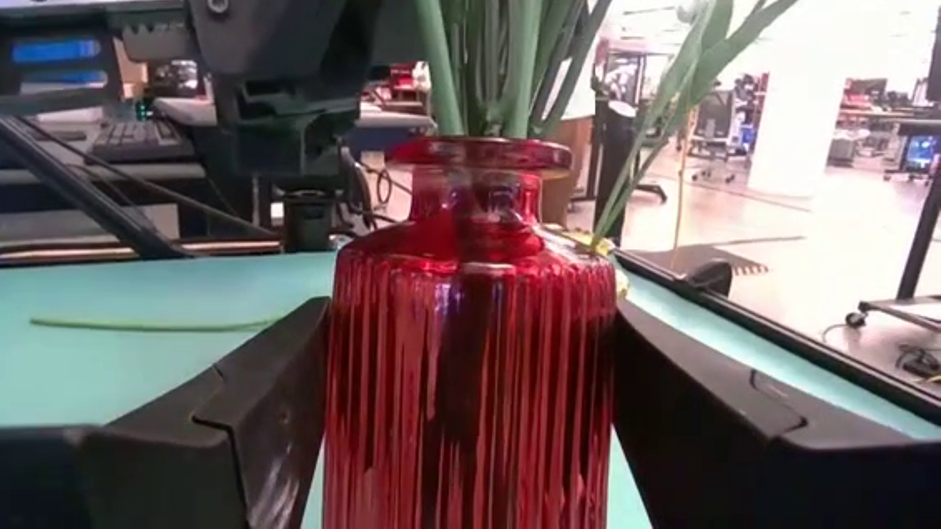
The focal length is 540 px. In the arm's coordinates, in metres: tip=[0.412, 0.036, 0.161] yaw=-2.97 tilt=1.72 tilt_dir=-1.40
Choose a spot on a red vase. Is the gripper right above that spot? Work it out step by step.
Red vase: pixel (471, 363)
Where the gripper would land: (468, 323)
Error right in the picture ≈ -0.002 m
Error up in the picture ≈ -0.027 m
Picture right, in the arm's axes = (cos(yaw), sin(yaw)) = (cos(-2.97), sin(-2.97)) = (-0.985, -0.171)
Picture up, in the arm's axes = (-sin(yaw), cos(yaw)) = (0.171, -0.985)
Move = error right × picture right + error up × picture up = -0.002 × (-0.985, -0.171) + (-0.027) × (0.171, -0.985) = (-0.003, 0.027) m
Goal = tip + move = (0.412, 0.036) + (-0.003, 0.027) = (0.409, 0.063) m
Distance to move = √((-0.003)² + 0.027²) = 0.027 m
Lined up (within 0.02 m)? 0.027 ≥ 0.02, so no
